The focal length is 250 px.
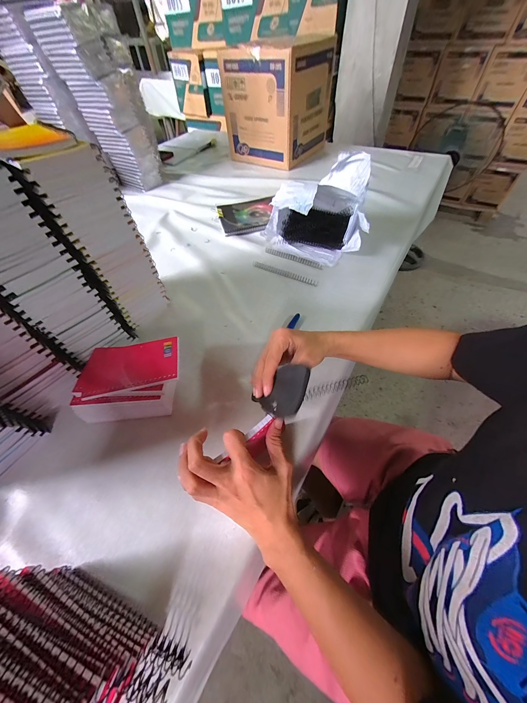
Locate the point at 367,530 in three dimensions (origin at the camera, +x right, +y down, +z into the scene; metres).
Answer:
(0.163, 0.280, 0.389)

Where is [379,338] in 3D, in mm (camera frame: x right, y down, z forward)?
(163, -18, 349)

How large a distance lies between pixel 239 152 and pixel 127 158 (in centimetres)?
39.6

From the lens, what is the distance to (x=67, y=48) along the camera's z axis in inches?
23.13

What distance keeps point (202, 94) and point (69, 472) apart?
2072mm

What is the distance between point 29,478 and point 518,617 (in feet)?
1.678

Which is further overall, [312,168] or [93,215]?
[312,168]

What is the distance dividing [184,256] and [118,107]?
0.484 meters

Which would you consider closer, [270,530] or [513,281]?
[270,530]

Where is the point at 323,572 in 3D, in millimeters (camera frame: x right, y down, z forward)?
(58, 212, 238)

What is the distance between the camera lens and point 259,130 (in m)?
0.829

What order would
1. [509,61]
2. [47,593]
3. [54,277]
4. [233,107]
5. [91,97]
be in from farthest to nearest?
1. [509,61]
2. [233,107]
3. [91,97]
4. [54,277]
5. [47,593]

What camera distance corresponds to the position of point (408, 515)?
0.979 feet

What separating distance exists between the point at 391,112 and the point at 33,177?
89.29 inches

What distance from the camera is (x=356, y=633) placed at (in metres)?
0.219

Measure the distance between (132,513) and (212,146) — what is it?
4.385 ft

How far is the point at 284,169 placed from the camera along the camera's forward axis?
88.5 cm

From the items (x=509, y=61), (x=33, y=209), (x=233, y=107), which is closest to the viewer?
(x=33, y=209)

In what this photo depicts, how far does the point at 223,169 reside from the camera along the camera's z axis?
964mm

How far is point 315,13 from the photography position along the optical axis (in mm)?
1056

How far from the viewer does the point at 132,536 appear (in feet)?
0.954

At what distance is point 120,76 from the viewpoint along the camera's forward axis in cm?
65.9

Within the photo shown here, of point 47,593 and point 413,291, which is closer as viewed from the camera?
point 47,593
